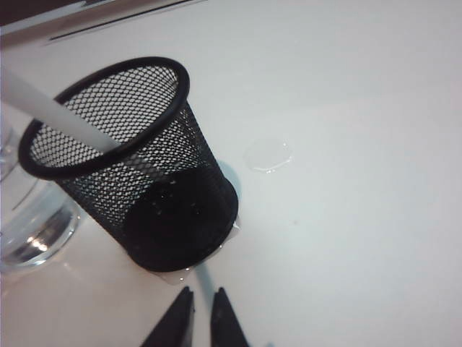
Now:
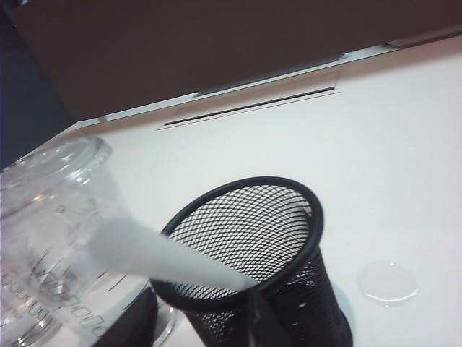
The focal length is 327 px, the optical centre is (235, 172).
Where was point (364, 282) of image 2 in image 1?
[250, 158]
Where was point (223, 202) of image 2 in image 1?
[101, 88]
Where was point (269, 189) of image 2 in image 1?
[144, 71]
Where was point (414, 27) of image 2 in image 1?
out of view
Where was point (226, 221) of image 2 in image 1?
[107, 108]
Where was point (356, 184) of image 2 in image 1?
[248, 79]
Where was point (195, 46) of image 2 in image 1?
out of view
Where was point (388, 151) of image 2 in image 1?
[278, 46]
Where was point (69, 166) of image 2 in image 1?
out of view
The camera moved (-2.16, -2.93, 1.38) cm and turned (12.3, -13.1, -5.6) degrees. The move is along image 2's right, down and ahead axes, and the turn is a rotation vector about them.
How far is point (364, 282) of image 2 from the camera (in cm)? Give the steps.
Same point in image 1: (250, 158)
Lens distortion: small
With the camera's turn undone = (250, 158) rotated by (-12.3, 13.1, 5.6) degrees = (326, 235)
Shift in y = 235 - 282 = -47 px
Pixels from centre = 235 - 172 = 63 px
Depth = (focal length × move down - pixels from centre × move ahead) / shift = (327 × (-2.93) - 63 × 1.38) / (-47) = (-958.11 - 86.94) / (-47) = -1045.05 / (-47) = 22.2 cm
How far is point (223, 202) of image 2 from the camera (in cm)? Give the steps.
Same point in image 1: (101, 88)
Lens distortion: small
With the camera's turn undone = (101, 88) rotated by (-12.3, 13.1, 5.6) degrees = (190, 155)
Shift in y = 155 - 202 = -47 px
Pixels from centre = 155 - 172 = -17 px
Depth = (focal length × move down - pixels from centre × move ahead) / shift = (327 × (-2.93) - (-17) × 1.38) / (-47) = (-958.11 - (-23.46)) / (-47) = -934.65 / (-47) = 19.9 cm
